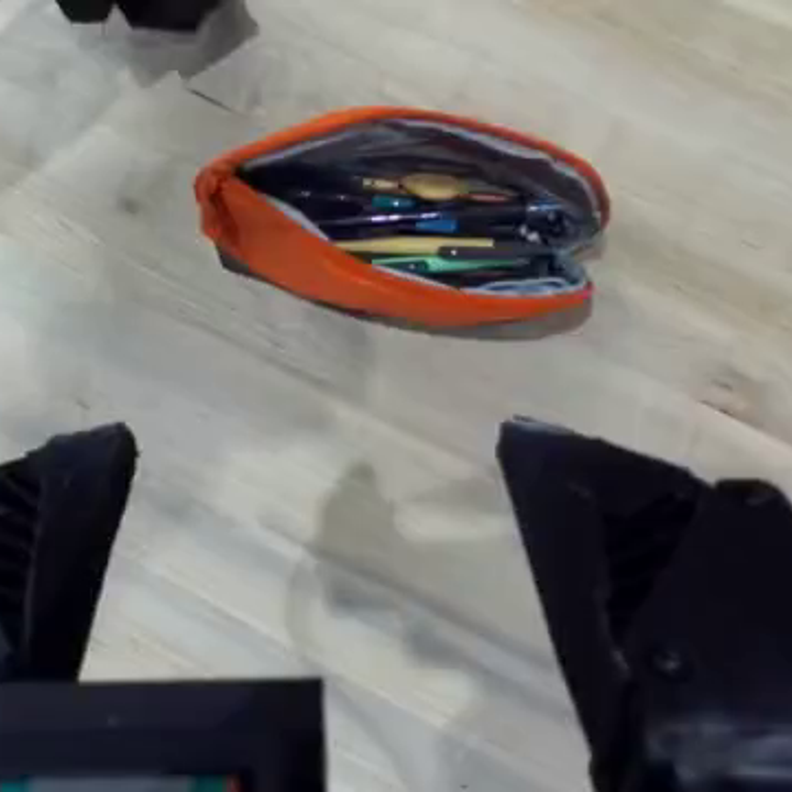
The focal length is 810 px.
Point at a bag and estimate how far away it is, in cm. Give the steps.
Position in the image: (410, 216)
Opposite edges: (199, 172), (592, 256)
Span in the image = sqrt((592 - 199)^2 + (256 - 172)^2) = 402 px
Real span: about 23.7 cm
Distance = focal length * real span / span in the image = 810 * 23.7 / 402 = 47.8 cm
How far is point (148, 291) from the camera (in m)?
0.510
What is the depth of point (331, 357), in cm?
49.4
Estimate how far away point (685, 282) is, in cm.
47.4
